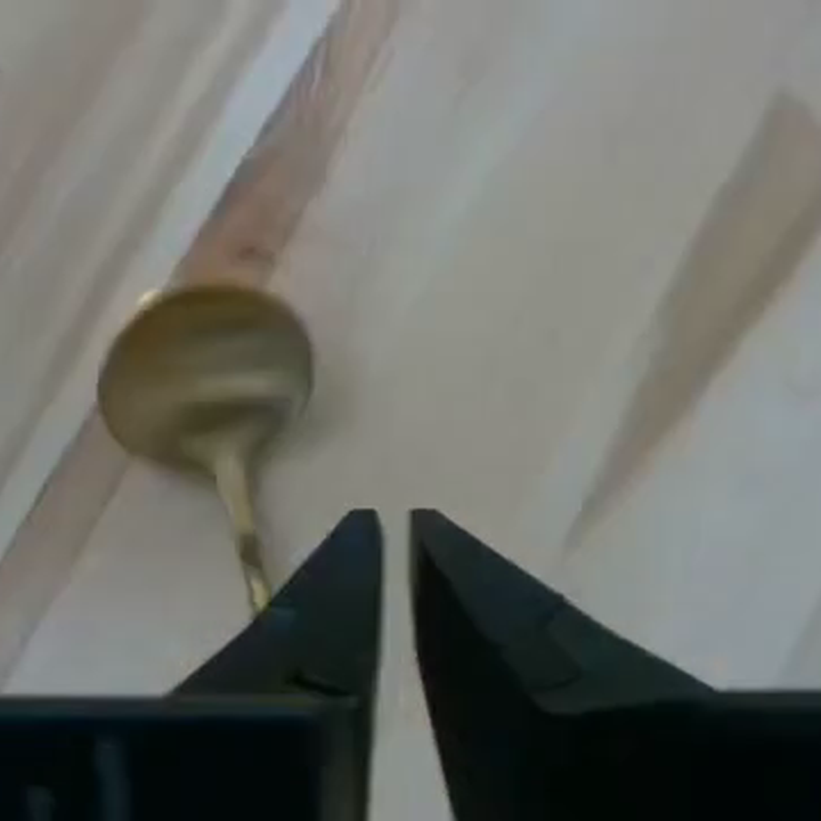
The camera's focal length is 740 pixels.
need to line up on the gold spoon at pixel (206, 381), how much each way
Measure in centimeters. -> 3.3 cm left, 1.5 cm up
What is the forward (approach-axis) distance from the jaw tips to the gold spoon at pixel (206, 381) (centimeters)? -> 3.3 cm
